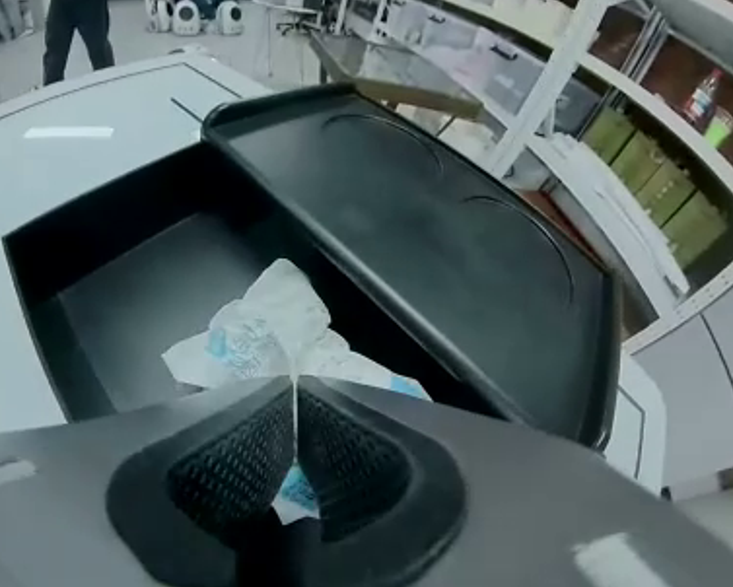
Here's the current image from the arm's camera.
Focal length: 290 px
Q: Which of the point at (214, 34) and the point at (387, 6) is the camera farther from?
A: the point at (214, 34)
Q: Is the camera closer to the point at (455, 12) than to the point at (226, 45)?
A: yes
Q: Would you say the point at (148, 107) sits under 0.43 m away from the camera?
A: yes
Q: How far away does the point at (197, 6) sit from the point where this was shot?
A: 1.74 m
Q: Find the depth of the point at (172, 37).
A: 1.90 m
